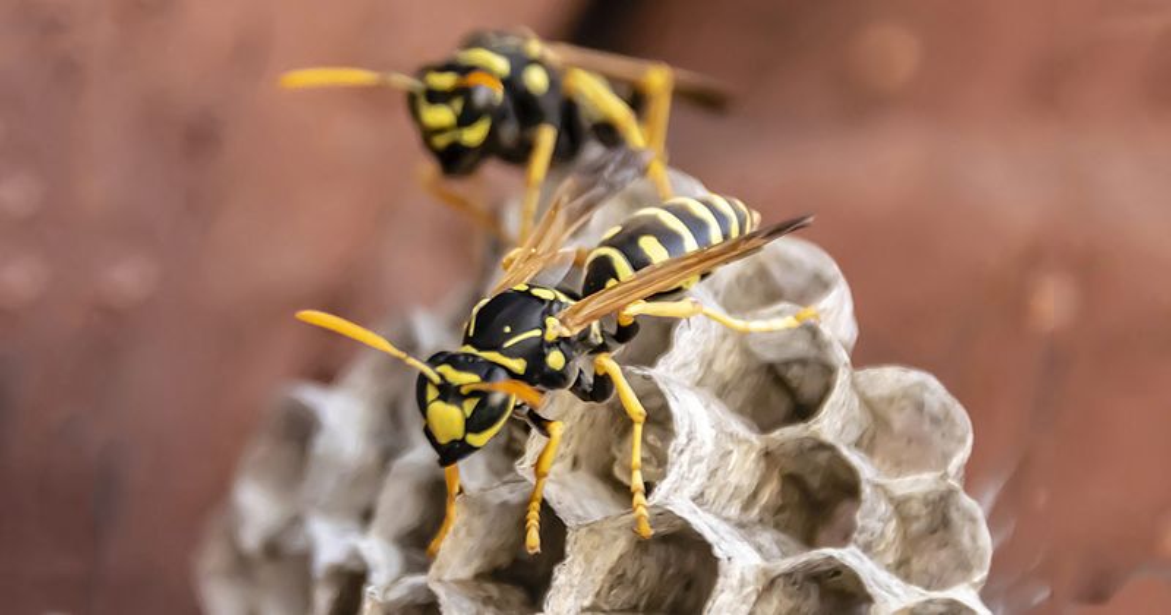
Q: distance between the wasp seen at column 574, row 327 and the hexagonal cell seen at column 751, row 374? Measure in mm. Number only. 7
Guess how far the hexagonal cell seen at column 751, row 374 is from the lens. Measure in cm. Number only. 5.7
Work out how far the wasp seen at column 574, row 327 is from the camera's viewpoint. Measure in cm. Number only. 5.4
